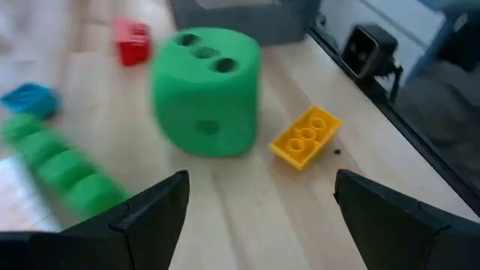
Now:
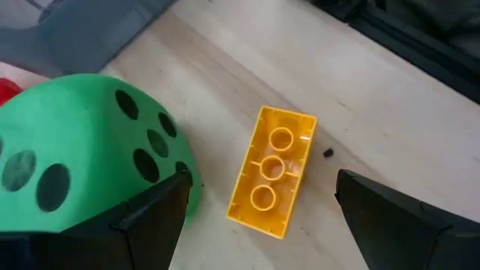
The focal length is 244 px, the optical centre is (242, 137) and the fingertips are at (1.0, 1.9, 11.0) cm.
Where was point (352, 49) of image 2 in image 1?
[369, 112]
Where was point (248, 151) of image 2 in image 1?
[296, 122]
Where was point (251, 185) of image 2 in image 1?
[291, 137]
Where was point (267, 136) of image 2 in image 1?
[310, 119]
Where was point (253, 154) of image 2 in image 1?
[298, 124]
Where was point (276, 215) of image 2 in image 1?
[301, 154]
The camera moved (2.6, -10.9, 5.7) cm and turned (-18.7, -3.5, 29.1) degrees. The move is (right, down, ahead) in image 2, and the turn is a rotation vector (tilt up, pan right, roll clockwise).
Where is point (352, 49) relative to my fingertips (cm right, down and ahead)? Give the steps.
In image 1: (369, 112)
Lens distortion: small
Without the rotation = (369, 112) rotated by (18.7, 3.5, -29.1) degrees = (352, -51)
Shift in y = -51 - 49 = -100 px
Pixels from centre = -51 - 137 = -188 px
Depth = (focal length * move down - pixels from centre * move ahead) / shift = (244 * (-10.9) - (-188) * 5.7) / (-100) = (-2659.6 - (-1071.6)) / (-100) = -1588 / (-100) = 15.9 cm
Right of the camera = (x - centre x) * depth / focal length = (352 - 242) * 15.9 / 244 = 7.2 cm
Down from the camera = (y - centre y) * depth / focal length = (49 - 137) * 15.9 / 244 = -5.7 cm
From the fingertips = (right, down, depth) - fingertips = (7.2, -5.7, 15.9) - (1.0, 1.9, 11.0) = (6.2, -7.6, 4.9) cm
Between the fingers? no
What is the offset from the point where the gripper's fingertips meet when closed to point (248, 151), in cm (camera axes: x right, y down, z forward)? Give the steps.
In image 1: (296, 122)
Lens distortion: small
Without the rotation = (296, 122) rotated by (18.7, 3.5, -29.1) degrees = (280, 8)
Shift in y = 8 - 151 = -143 px
Pixels from centre = 8 - 137 = -129 px
Depth = (focal length * move down - pixels from centre * move ahead) / shift = (244 * (-10.9) - (-129) * 5.7) / (-143) = (-2659.6 - (-735.3)) / (-143) = -1924.3 / (-143) = 13.5 cm
Right of the camera = (x - centre x) * depth / focal length = (248 - 242) * 13.5 / 244 = 0.3 cm
Down from the camera = (y - centre y) * depth / focal length = (151 - 137) * 13.5 / 244 = 0.8 cm
From the fingertips = (right, down, depth) - fingertips = (0.3, 0.8, 13.5) - (1.0, 1.9, 11.0) = (-0.7, -1.1, 2.5) cm
Between the fingers? no
